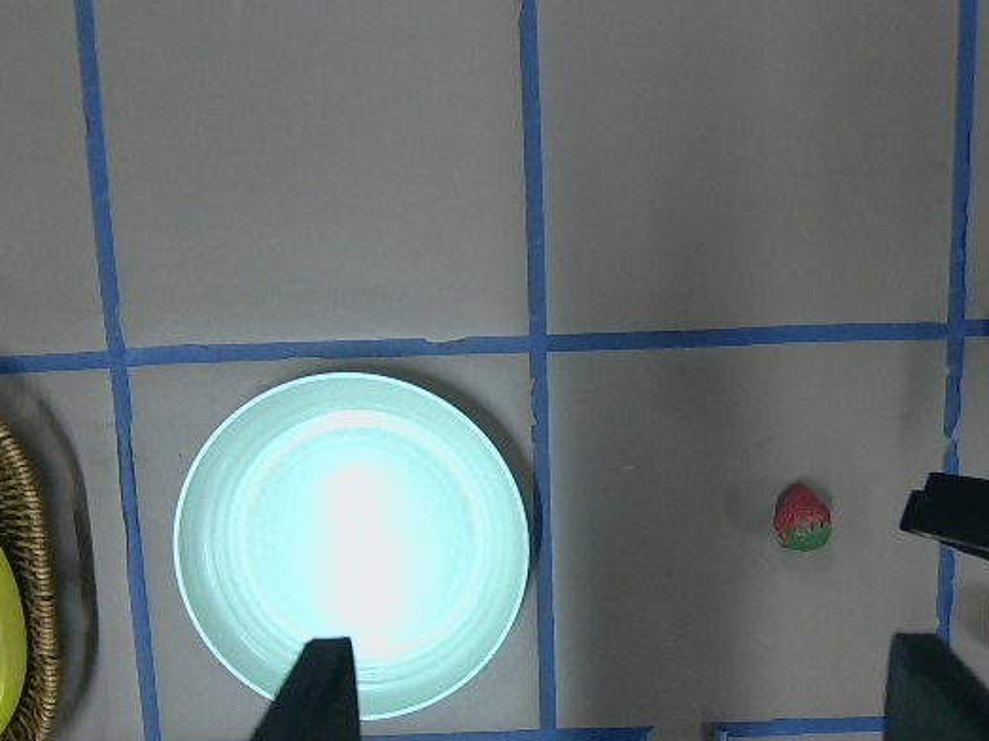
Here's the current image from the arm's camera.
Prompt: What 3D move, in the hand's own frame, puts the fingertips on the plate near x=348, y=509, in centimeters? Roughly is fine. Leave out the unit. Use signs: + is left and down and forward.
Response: [14, 7, 33]

